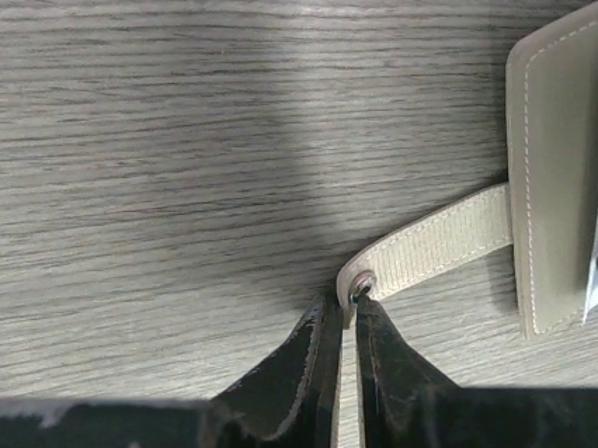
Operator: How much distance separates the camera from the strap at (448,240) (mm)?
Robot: The camera is 152 millimeters from the strap at (448,240).
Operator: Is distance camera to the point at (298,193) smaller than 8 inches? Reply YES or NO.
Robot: YES.
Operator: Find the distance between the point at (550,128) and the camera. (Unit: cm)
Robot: Its depth is about 14.1 centimeters.
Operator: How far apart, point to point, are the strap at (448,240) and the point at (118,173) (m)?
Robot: Best guess: 0.087 meters.
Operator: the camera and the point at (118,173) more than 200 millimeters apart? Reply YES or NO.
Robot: NO.
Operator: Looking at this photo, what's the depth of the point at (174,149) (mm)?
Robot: 117 millimeters from the camera.
